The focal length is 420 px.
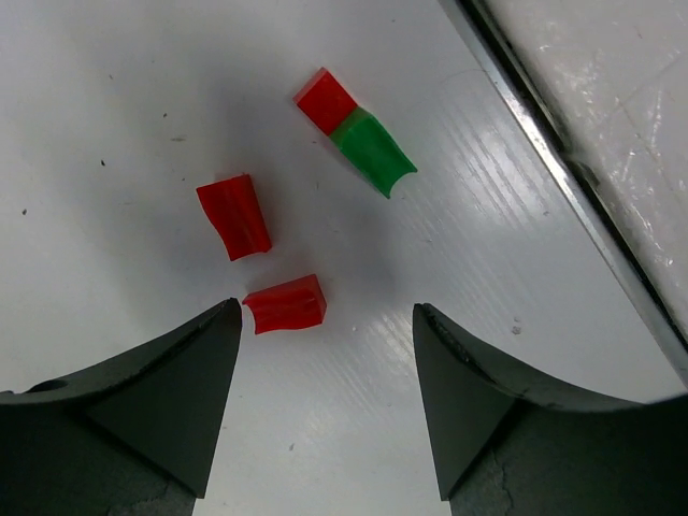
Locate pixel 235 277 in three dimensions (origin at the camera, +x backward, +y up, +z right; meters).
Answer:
(-0.181, -0.007, -0.046)

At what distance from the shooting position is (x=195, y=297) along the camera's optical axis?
184mm

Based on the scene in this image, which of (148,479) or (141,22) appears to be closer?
(148,479)

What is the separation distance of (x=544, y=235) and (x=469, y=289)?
37mm

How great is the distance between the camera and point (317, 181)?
0.168m

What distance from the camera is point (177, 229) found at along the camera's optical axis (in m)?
0.177

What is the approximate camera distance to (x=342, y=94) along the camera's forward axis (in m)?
0.146

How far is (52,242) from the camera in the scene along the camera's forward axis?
0.181m

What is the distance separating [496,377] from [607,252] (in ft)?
0.394

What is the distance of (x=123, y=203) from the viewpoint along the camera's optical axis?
0.574 ft

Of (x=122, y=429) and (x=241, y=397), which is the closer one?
(x=122, y=429)

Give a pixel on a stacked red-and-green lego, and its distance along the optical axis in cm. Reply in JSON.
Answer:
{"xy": [355, 131], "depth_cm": 14.0}

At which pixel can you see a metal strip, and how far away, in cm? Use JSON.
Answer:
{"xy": [559, 161], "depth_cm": 16.1}

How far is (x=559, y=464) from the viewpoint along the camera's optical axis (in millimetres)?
54

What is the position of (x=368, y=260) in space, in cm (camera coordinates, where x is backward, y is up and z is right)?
(-17.6, 0.0, 1.1)

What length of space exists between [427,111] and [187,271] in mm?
119

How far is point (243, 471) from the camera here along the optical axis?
208 mm

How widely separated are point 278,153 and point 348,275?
0.188ft

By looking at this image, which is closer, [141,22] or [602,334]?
[141,22]
